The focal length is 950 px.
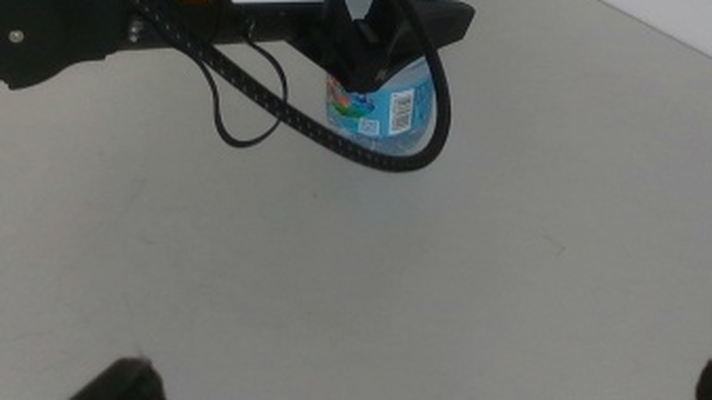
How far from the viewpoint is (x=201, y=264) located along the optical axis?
526 millimetres

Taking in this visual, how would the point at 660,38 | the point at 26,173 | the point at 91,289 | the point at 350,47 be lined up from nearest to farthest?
the point at 350,47, the point at 91,289, the point at 26,173, the point at 660,38

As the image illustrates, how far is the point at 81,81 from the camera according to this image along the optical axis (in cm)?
61.7

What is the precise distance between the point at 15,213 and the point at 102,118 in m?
0.087

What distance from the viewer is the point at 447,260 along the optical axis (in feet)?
1.764

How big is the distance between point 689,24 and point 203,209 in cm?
36.0

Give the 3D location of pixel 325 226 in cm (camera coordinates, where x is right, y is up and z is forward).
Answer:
(-1.8, -1.5, 54.9)

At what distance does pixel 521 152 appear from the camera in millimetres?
596

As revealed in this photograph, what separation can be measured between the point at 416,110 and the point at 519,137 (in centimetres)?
8.9

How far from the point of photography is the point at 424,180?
1.893 feet

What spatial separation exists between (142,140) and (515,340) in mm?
255

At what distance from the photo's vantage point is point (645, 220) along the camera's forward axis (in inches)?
22.25

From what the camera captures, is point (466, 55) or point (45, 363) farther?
point (466, 55)

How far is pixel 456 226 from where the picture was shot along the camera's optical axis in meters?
0.554

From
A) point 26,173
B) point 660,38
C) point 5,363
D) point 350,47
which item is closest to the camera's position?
point 350,47

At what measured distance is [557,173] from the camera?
0.585 meters

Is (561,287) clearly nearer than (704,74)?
Yes

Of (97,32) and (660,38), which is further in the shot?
(660,38)

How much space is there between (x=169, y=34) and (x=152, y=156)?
184mm

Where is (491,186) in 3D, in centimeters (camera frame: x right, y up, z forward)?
(8.3, 0.8, 57.6)

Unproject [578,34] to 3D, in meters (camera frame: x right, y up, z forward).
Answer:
(0.159, 0.118, 0.676)

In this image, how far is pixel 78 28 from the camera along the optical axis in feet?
1.284

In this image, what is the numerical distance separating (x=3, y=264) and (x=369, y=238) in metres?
0.200
